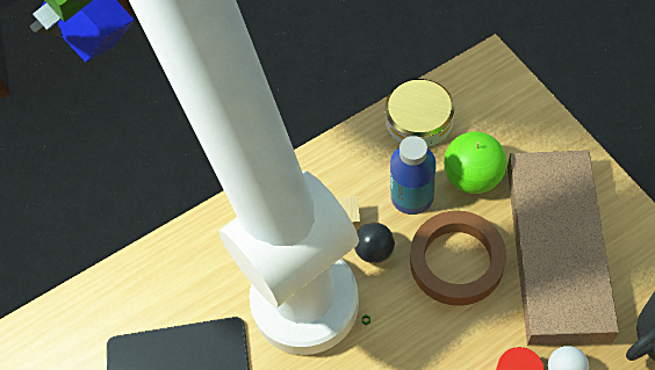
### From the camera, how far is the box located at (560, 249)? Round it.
That's 1.00 m.

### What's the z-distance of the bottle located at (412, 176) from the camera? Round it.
It's 1.00 m away.

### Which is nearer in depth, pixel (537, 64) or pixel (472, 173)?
I'd say pixel (472, 173).

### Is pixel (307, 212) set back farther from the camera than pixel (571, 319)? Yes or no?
No.

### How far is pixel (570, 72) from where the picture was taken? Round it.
2.25 m or so.

